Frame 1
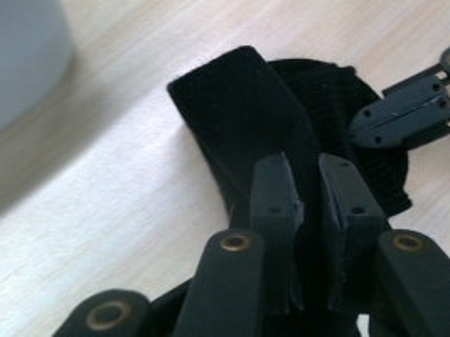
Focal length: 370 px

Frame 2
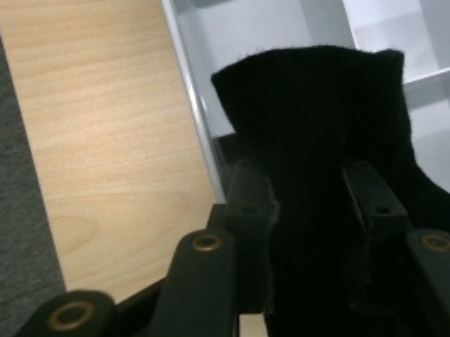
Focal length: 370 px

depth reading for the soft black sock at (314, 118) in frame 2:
9 cm.
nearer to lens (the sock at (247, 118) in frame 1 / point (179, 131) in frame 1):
The sock at (247, 118) in frame 1.
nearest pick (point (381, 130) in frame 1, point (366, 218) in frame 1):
Point (366, 218) in frame 1.
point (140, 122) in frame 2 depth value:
19 cm.
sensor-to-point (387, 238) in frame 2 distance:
7 cm.
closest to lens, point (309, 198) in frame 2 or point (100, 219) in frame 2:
Point (309, 198) in frame 2.
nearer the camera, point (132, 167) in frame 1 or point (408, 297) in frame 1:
Point (408, 297) in frame 1.
